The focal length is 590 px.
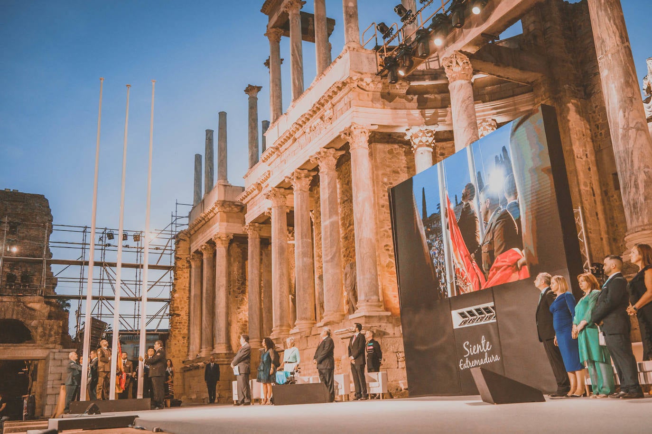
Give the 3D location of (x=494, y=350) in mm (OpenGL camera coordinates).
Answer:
(2830, -2241, -9914)

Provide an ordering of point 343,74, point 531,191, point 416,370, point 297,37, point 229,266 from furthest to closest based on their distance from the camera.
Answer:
point 229,266 → point 297,37 → point 343,74 → point 416,370 → point 531,191

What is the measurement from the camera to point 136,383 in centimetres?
1823

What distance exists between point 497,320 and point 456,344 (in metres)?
1.17

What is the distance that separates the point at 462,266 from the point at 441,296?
786mm

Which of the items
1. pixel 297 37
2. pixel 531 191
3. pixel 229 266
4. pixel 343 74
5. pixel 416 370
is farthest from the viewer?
pixel 229 266

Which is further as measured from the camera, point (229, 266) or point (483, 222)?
point (229, 266)

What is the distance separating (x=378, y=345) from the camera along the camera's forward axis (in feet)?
42.6

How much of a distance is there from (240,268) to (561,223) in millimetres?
20511

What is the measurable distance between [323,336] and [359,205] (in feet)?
15.8

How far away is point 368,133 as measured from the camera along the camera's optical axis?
1680 cm

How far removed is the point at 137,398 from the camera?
12.1 meters

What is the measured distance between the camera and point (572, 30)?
1655cm

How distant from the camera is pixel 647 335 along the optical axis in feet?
21.2

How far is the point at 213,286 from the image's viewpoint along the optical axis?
94.5 feet

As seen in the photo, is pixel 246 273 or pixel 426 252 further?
pixel 246 273

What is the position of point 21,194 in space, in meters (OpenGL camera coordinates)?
(-17.99, 1.36, -34.88)

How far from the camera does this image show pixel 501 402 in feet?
21.4

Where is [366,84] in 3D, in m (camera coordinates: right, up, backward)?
(1.17, 3.83, -17.00)

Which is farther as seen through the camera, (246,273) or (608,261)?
(246,273)

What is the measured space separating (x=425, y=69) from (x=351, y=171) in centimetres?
412

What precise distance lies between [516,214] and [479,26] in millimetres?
5615

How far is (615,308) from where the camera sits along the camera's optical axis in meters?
6.46
